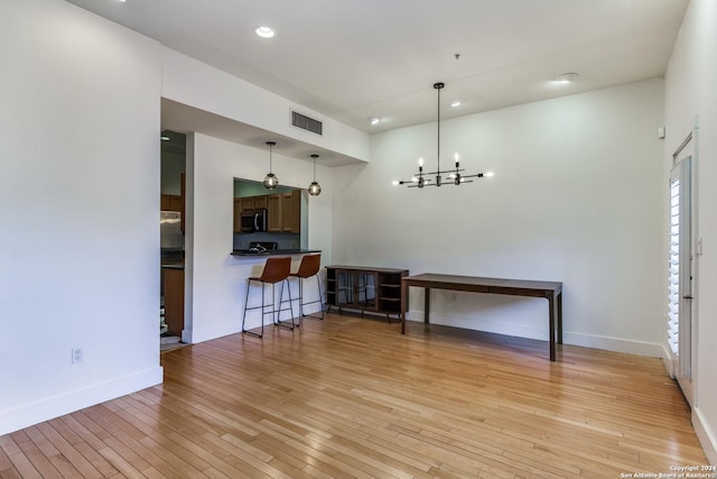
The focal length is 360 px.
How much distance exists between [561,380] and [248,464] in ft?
9.04

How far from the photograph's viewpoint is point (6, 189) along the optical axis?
2.40m

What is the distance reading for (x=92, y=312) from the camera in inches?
111

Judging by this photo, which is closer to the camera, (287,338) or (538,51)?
(538,51)

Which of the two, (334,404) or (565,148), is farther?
(565,148)

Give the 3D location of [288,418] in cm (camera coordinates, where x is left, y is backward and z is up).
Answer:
(50, -257, -128)

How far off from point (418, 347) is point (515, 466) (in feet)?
7.31

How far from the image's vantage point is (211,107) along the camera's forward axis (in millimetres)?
3650

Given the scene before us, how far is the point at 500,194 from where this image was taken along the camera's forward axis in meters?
4.84

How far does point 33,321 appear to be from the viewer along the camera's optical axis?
8.26 feet

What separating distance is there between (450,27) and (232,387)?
355 cm

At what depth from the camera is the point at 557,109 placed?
4.44 meters

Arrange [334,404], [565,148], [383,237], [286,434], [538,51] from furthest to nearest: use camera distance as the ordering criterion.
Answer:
1. [383,237]
2. [565,148]
3. [538,51]
4. [334,404]
5. [286,434]

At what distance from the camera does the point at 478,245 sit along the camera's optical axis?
197 inches

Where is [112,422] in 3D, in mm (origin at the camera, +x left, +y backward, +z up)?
(1744, -2547, -1295)

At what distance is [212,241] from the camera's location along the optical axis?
462 centimetres

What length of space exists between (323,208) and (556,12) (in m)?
4.40

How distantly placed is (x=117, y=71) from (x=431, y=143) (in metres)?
3.96

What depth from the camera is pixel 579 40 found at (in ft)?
10.3

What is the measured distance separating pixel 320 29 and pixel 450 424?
322cm

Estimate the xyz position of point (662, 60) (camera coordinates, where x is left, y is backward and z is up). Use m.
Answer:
(-2.95, -3.48, 1.74)

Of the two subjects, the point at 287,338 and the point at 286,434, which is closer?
the point at 286,434

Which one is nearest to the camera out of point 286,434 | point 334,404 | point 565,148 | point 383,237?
point 286,434
